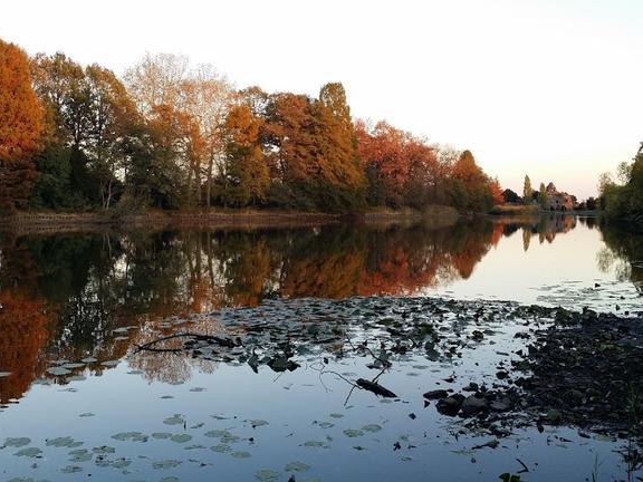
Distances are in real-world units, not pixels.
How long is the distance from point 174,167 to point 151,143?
3.46 m

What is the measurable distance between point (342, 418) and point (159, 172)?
53715mm

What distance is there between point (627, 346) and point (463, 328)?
3.34 metres

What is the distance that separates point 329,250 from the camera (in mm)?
33071

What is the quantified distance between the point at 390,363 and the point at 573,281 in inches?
565

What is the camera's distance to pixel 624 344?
1054cm

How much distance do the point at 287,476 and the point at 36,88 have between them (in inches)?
2547

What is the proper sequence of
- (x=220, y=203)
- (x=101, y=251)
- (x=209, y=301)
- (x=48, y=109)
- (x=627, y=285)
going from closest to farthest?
1. (x=209, y=301)
2. (x=627, y=285)
3. (x=101, y=251)
4. (x=48, y=109)
5. (x=220, y=203)

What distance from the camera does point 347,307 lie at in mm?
15072

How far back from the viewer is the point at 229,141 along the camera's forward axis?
6450cm

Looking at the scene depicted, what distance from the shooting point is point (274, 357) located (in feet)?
33.1

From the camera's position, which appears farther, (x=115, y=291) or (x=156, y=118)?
(x=156, y=118)

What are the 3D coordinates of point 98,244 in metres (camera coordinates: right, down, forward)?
(-13.71, 0.24, 33.90)

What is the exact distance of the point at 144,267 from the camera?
2408 cm

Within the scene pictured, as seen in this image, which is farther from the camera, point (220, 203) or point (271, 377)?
point (220, 203)

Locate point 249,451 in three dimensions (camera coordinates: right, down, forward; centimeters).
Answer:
(-83, 242, 637)

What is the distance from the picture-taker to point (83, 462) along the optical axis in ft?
19.8

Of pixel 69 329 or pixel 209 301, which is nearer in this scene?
pixel 69 329

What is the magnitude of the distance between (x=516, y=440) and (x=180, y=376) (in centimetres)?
530

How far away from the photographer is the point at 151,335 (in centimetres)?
1189

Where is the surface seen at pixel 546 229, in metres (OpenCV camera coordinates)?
(29.07, -1.52, 71.92)

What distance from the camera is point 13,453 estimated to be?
20.3 feet

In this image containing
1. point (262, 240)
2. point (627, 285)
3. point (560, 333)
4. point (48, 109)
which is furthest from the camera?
point (48, 109)
